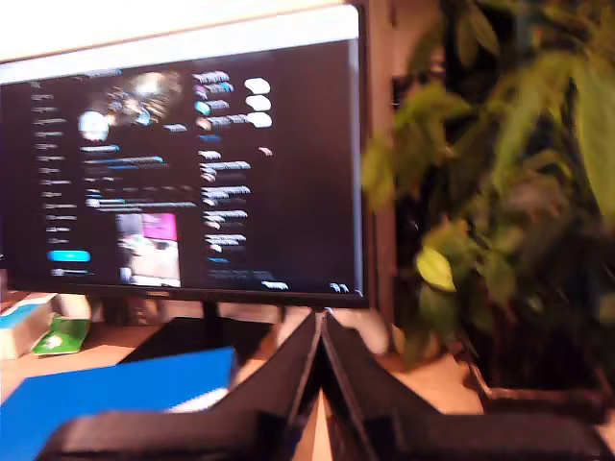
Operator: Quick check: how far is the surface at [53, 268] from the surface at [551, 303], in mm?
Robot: about 636 millimetres
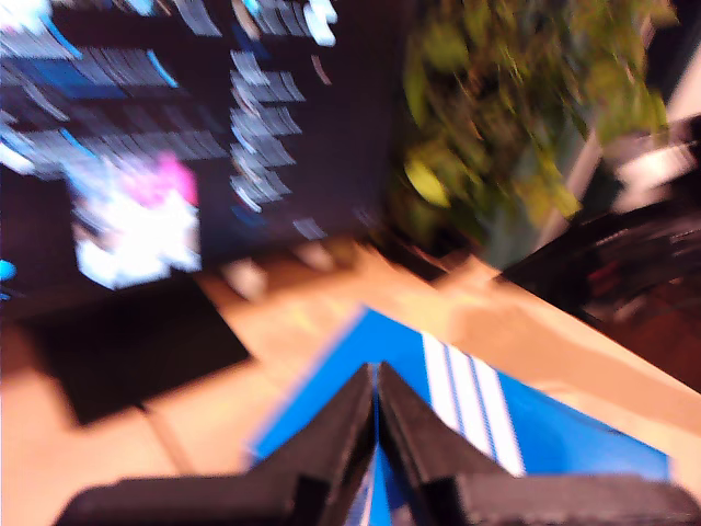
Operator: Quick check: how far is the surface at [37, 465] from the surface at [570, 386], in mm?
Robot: about 573 millimetres
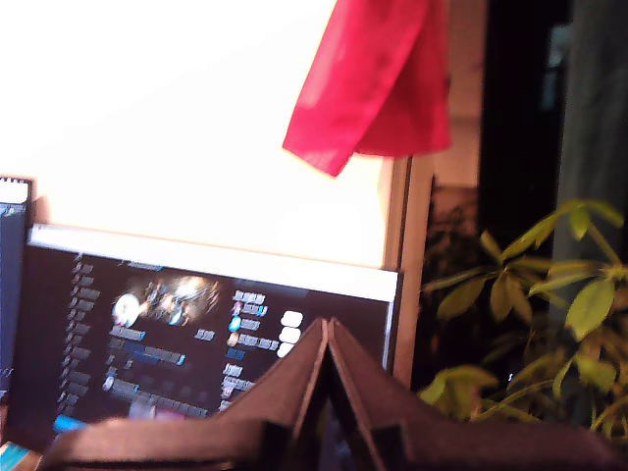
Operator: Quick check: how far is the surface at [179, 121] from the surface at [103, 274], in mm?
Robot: about 226 millimetres
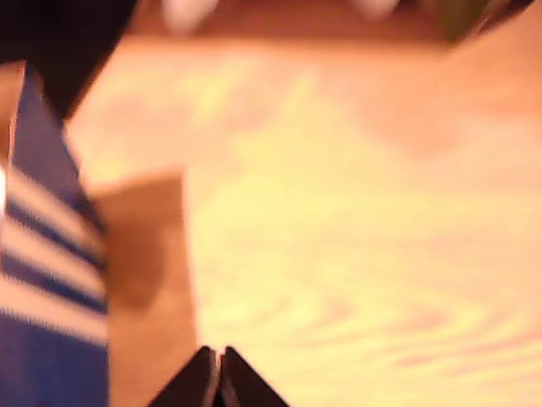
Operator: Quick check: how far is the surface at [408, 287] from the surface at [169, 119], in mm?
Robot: about 186 millimetres
